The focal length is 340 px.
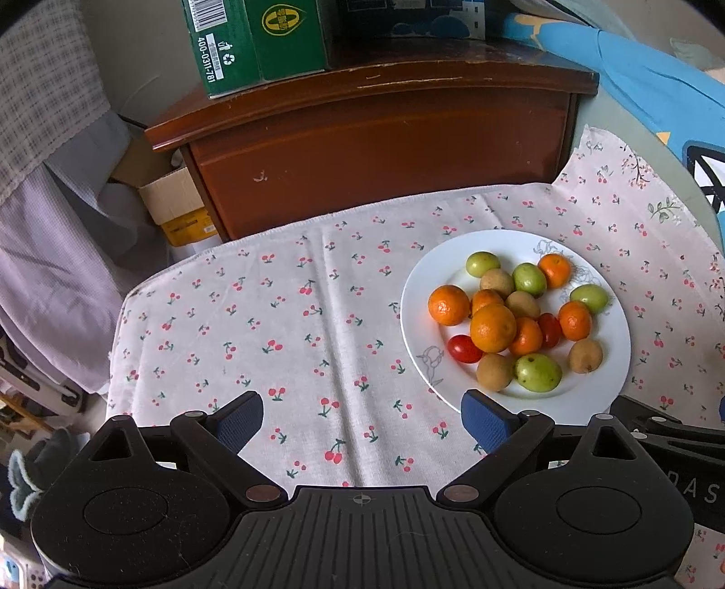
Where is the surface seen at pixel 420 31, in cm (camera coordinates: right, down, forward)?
(8.7, -43.7, 38.2)

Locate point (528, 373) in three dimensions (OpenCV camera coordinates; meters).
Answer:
(0.113, 0.041, 0.211)

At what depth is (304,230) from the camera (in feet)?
1.20

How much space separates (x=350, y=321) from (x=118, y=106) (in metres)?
0.72

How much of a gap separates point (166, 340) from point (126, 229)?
266 millimetres

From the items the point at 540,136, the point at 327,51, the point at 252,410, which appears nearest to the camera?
the point at 252,410

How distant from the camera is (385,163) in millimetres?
339

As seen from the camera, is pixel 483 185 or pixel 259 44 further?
pixel 483 185

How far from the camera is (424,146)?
0.33 meters

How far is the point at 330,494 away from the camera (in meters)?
0.06

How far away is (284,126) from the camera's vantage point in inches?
11.15

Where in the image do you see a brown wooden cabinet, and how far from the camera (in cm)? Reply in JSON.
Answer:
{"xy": [384, 149], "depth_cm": 32.4}

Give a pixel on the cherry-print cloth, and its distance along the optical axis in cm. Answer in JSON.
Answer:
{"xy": [294, 325], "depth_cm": 29.3}

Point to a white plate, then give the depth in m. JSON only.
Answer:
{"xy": [606, 376], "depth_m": 0.213}

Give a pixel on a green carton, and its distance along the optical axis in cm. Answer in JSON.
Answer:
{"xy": [258, 41], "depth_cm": 20.5}

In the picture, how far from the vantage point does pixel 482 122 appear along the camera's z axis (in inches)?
12.19

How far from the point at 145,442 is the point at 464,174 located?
1.295 feet

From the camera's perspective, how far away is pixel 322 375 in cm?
26.0

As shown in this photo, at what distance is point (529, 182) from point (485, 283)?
22.0 cm

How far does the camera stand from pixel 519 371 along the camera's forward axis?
21.4cm

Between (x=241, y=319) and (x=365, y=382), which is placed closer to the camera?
(x=365, y=382)
